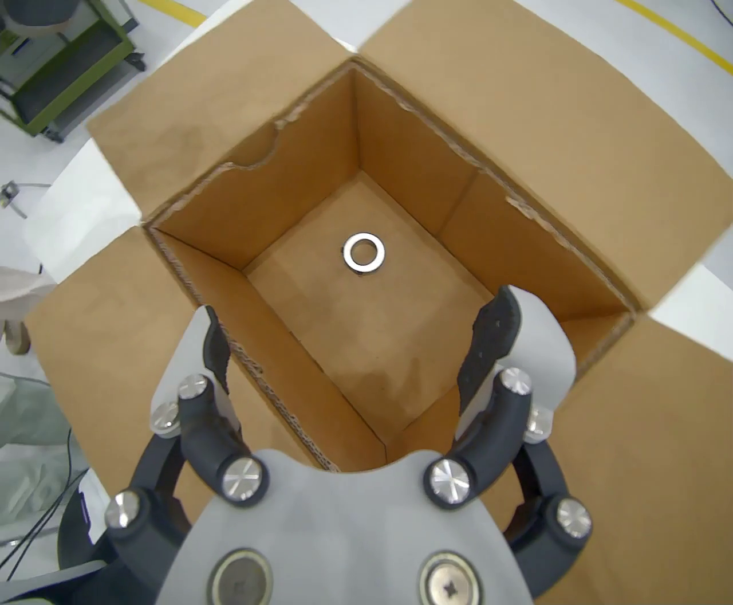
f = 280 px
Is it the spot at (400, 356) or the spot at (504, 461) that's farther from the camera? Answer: the spot at (400, 356)
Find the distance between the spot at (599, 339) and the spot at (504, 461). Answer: 17 centimetres
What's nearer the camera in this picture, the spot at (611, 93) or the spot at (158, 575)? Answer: the spot at (158, 575)
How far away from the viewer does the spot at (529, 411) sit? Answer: 7 centimetres
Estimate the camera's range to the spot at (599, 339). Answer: 17 centimetres
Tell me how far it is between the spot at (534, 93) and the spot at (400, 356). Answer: 27 centimetres
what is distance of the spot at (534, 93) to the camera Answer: 19 centimetres
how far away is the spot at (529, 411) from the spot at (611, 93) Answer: 25 centimetres
